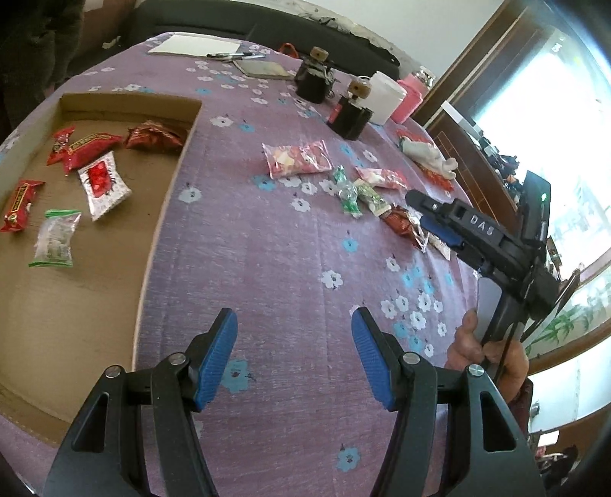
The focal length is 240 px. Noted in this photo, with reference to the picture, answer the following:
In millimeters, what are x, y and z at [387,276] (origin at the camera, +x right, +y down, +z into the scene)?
(97, 27, 229)

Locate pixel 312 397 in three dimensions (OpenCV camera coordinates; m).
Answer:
(0.013, 0.103, 0.144)

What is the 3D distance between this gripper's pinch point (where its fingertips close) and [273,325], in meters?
0.037

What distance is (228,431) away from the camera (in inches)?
4.37

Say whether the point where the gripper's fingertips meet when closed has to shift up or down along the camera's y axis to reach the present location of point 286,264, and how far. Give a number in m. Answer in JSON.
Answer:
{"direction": "up", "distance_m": 0.024}

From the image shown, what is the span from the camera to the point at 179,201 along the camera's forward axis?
0.571 ft

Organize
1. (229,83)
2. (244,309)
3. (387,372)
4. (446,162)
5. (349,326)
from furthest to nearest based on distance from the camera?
(446,162)
(229,83)
(349,326)
(244,309)
(387,372)

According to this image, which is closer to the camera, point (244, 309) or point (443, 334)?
point (244, 309)

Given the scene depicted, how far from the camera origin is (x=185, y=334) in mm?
132

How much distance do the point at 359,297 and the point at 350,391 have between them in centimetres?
8.3

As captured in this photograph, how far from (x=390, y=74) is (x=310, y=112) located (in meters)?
1.369

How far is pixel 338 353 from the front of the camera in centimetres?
16.8

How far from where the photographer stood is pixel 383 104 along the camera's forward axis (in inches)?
15.40

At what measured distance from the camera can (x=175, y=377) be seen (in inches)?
2.70

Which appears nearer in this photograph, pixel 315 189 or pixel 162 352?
pixel 162 352

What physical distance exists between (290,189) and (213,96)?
7.43 inches

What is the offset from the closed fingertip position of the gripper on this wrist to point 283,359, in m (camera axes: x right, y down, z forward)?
(-0.006, 0.040, 0.019)

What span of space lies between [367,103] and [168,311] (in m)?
0.493

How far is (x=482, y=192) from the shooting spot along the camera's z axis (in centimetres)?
78.8

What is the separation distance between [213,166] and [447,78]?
5.726 feet

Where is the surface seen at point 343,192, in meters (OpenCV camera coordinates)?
(0.057, -0.067, 0.260)

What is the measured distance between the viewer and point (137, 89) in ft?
0.692

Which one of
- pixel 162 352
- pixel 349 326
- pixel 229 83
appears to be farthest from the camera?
pixel 229 83

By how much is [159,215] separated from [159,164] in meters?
0.058

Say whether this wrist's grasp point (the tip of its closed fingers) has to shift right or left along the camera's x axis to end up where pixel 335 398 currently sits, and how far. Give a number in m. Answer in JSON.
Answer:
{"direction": "right", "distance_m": 0.032}

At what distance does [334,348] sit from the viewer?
0.169 m

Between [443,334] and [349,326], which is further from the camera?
[443,334]
